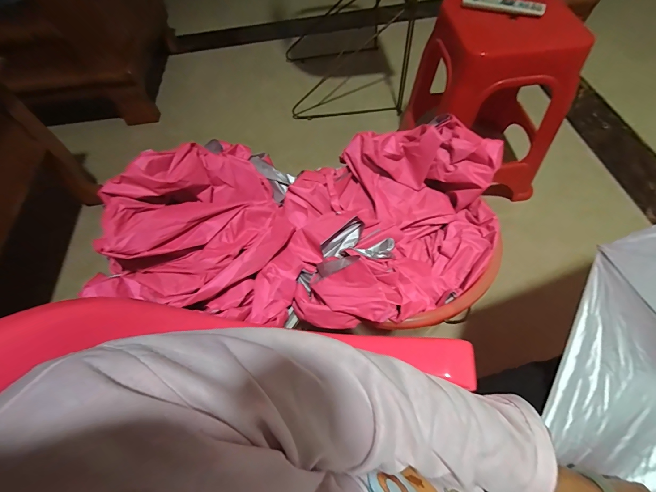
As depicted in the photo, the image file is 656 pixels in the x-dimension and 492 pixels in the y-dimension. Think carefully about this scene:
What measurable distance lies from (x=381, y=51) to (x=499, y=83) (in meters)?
0.849

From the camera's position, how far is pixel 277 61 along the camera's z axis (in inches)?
56.09

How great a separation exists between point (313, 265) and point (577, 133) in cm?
112.7

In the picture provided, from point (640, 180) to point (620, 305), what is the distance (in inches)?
35.14

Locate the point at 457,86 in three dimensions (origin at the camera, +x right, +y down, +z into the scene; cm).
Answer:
(31.5, -38.8, 79.0)

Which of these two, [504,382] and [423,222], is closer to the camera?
[504,382]

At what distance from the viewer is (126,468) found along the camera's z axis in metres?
0.143

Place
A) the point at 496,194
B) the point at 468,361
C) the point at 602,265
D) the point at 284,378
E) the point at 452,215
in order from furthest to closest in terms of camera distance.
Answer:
the point at 496,194 > the point at 452,215 > the point at 602,265 > the point at 468,361 > the point at 284,378

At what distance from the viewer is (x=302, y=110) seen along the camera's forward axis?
4.124 feet

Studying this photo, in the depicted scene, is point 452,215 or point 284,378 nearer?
point 284,378

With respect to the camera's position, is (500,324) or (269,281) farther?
(500,324)

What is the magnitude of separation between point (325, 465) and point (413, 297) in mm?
397

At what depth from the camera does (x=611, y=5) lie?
63.18 inches

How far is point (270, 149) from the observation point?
1.337 metres

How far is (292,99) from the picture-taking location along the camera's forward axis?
147.4cm

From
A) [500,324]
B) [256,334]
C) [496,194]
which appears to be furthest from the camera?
[496,194]

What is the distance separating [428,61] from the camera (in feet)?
3.187

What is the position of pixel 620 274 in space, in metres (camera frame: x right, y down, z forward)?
(0.382, 0.038, 0.424)

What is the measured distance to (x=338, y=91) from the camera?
52.45 inches

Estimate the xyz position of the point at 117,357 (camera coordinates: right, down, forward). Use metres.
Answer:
(-0.111, 0.059, 0.172)

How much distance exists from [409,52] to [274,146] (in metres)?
0.604

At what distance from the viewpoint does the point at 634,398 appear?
393 millimetres

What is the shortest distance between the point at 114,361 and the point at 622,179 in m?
1.376
